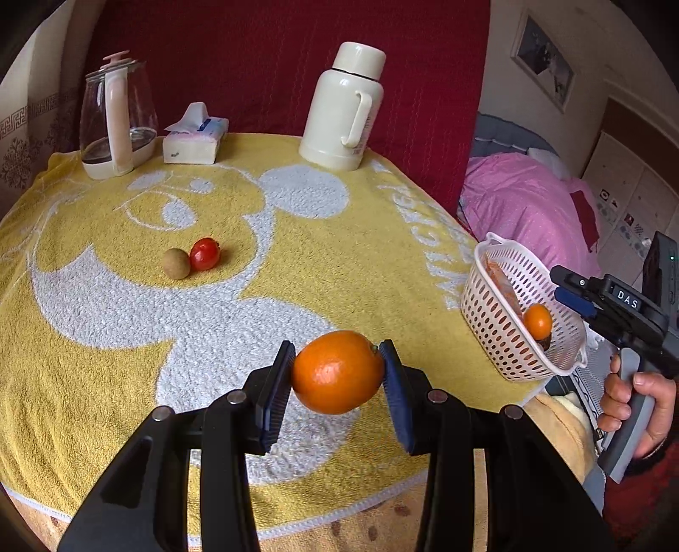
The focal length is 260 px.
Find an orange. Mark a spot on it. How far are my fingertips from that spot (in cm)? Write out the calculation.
Where the fingertips would meet: pixel (336, 348), depth ~ 13.1 cm
Orange: pixel (338, 372), depth ~ 9.3 cm
Ahead = object depth - fingertip depth = 9.3 - 13.1 = -3.8 cm
Right of the fingertips ~ 0.1 cm
Down from the fingertips ~ 0.0 cm
Total distance = sqrt(ahead**2 + right**2 + down**2) = sqrt((-3.8)**2 + 0.1**2 + 0.0**2) = 3.8 cm
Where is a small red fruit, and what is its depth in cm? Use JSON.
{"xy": [204, 253], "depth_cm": 20.6}
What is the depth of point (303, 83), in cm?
74.0
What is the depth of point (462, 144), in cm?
106.4
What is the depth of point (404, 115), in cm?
91.2
